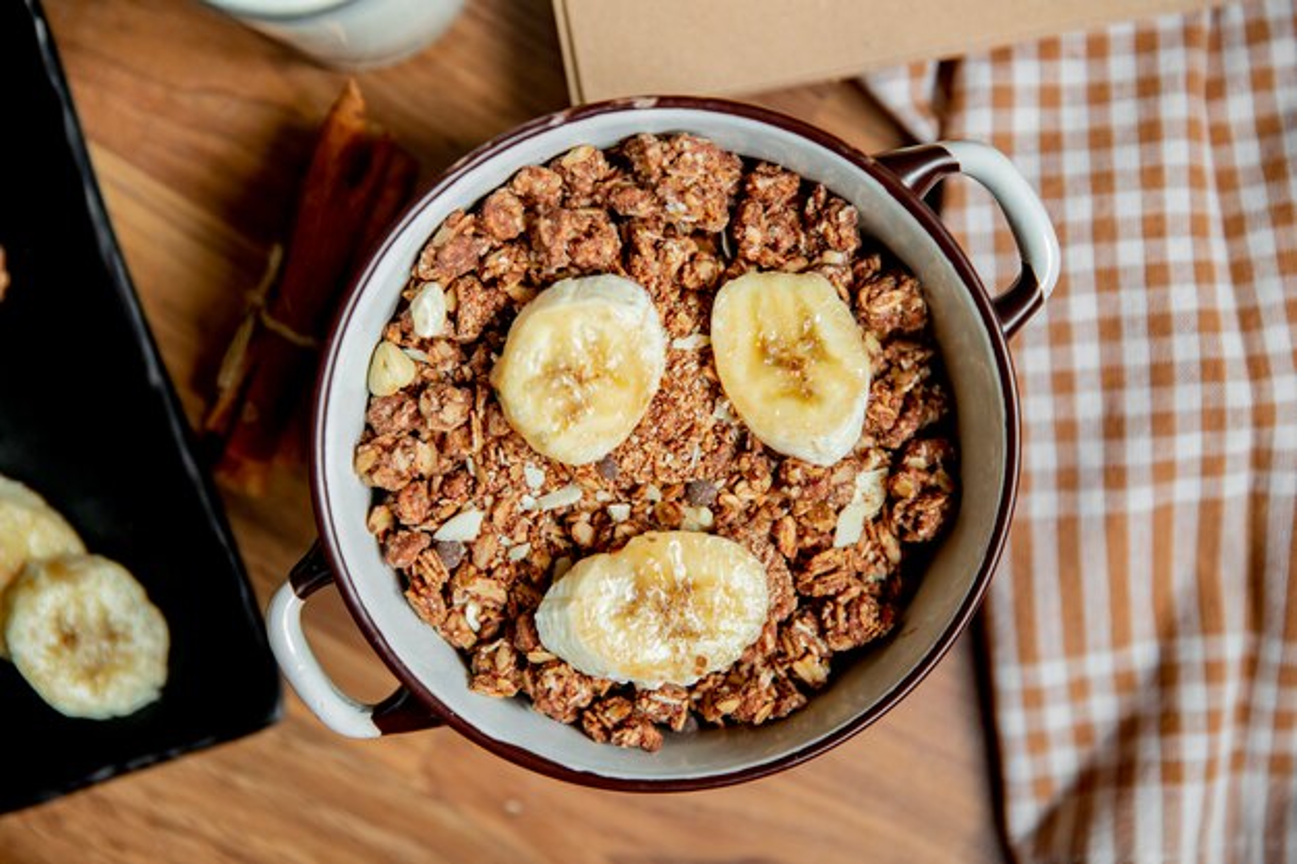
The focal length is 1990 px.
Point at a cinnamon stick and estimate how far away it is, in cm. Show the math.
Location: (309, 284)
Edges: (231, 483), (359, 90)
Span in pixels = √((359 − 231)² + (483 − 90)²) = 413 px
True span ≈ 8.8 cm
Depth = focal length × true span / span in pixels = 1990 × 8.8 / 413 = 42.4 cm
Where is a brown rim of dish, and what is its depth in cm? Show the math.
Location: (877, 705)
Edges: (355, 618), (976, 276)
Span in pixels = √((976 − 355)² + (618 − 276)²) = 709 px
True span ≈ 12.7 cm
Depth = focal length × true span / span in pixels = 1990 × 12.7 / 709 = 35.6 cm
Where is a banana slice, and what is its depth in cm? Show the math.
Location: (657, 610)
Edges: (537, 630), (767, 591)
Span in pixels = √((767 − 537)² + (630 − 591)²) = 233 px
True span ≈ 4.3 cm
Depth = focal length × true span / span in pixels = 1990 × 4.3 / 233 = 36.7 cm
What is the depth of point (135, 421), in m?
0.437
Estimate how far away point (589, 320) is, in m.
0.359
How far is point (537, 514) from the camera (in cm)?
37.5
